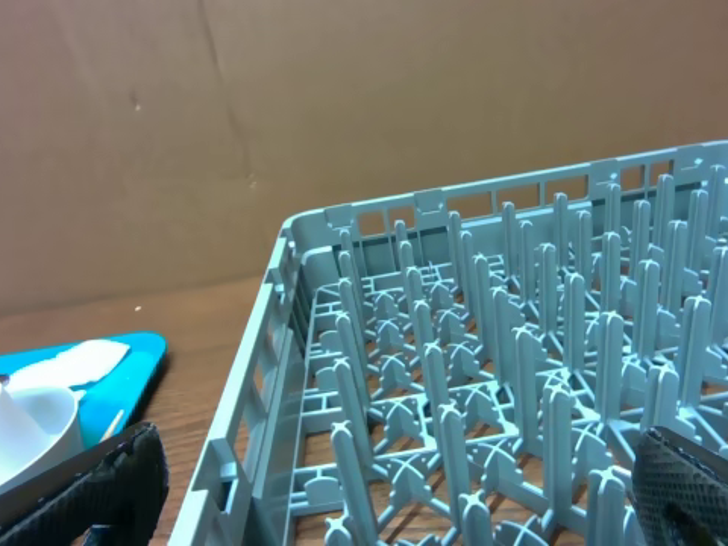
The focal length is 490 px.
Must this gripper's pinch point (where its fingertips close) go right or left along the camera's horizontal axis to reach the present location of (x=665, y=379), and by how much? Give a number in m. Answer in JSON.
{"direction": "right", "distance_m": 0.150}

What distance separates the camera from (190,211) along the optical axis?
619 millimetres

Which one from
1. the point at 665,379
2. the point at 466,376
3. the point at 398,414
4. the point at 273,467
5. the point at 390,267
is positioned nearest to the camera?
the point at 665,379

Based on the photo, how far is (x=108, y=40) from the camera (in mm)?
534

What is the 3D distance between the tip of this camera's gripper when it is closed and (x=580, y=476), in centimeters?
20.7

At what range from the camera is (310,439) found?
35.8 centimetres

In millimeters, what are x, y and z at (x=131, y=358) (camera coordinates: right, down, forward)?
(-227, 84, 496)

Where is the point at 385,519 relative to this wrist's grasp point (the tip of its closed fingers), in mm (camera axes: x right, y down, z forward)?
(6, 106, 186)

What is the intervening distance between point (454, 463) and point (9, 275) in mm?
657

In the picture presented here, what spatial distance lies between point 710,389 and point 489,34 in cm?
41.5

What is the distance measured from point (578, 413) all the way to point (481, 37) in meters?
0.414

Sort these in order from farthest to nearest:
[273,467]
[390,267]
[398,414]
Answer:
[390,267] > [398,414] > [273,467]

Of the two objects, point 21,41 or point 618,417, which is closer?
point 618,417

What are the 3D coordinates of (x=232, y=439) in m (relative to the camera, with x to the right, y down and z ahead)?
(-0.064, 0.081, 0.244)

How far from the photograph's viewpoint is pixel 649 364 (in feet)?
1.124

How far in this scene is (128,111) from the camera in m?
0.567

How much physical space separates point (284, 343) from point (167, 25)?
0.380m

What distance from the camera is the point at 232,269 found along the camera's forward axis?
2.136 feet

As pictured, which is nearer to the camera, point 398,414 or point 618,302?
point 398,414

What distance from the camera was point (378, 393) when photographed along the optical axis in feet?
1.239

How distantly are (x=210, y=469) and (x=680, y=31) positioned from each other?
0.639 m

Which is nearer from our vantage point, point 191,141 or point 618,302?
point 618,302

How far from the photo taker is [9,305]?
67.9 centimetres

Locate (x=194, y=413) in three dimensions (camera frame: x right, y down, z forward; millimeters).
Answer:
(-140, 117, 418)

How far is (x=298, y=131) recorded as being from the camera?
1.893ft

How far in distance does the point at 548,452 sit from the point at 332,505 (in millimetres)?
128

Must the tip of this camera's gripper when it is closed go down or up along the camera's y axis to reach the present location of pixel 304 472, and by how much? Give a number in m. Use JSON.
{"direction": "down", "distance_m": 0.084}
